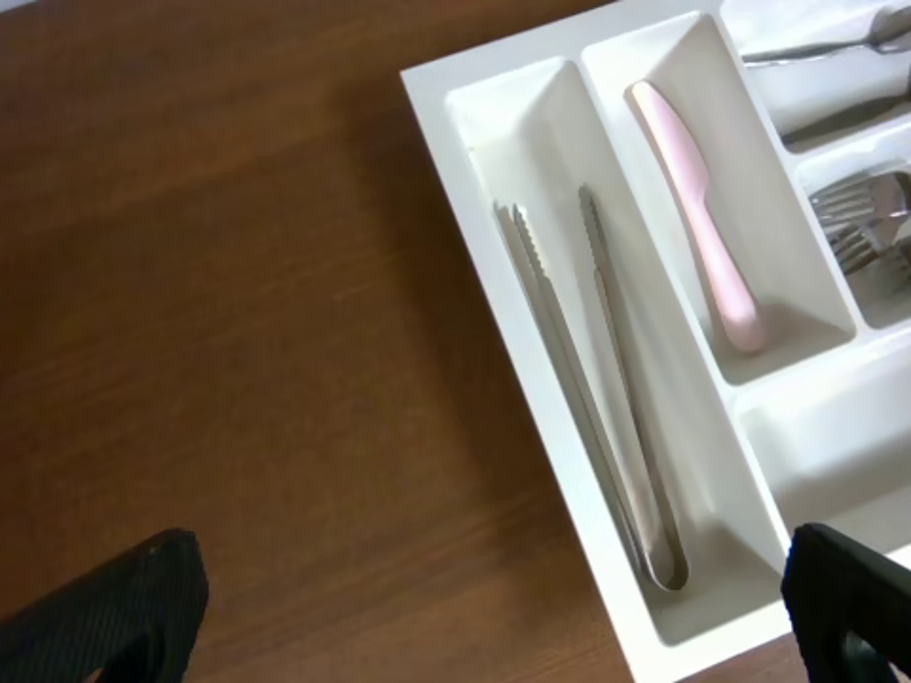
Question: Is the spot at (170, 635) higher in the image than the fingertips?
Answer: no

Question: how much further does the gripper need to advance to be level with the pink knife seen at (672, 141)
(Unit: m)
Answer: 0.317m

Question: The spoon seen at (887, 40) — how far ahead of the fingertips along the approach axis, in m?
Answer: 0.362m

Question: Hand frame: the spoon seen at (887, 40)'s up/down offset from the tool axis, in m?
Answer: up by 0.074m

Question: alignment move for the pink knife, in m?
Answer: right by 0.105m, up by 0.018m

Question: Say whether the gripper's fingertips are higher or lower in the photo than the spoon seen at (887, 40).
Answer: lower

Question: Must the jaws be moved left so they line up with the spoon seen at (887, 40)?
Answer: no

